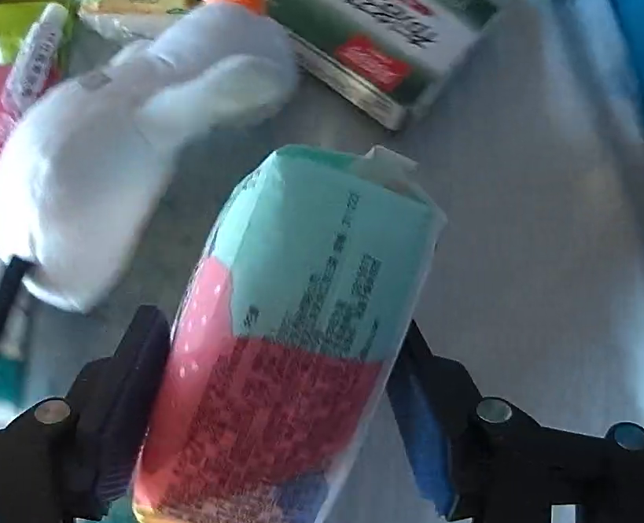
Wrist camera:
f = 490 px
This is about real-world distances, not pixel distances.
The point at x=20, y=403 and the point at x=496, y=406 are 151 mm apart.
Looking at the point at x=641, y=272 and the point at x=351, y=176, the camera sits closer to the point at x=351, y=176.
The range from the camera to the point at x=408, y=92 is 165 mm.
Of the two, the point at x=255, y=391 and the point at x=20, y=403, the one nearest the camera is the point at x=255, y=391.
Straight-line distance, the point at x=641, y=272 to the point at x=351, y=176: 162 mm.
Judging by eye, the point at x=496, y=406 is 82 mm from the camera.
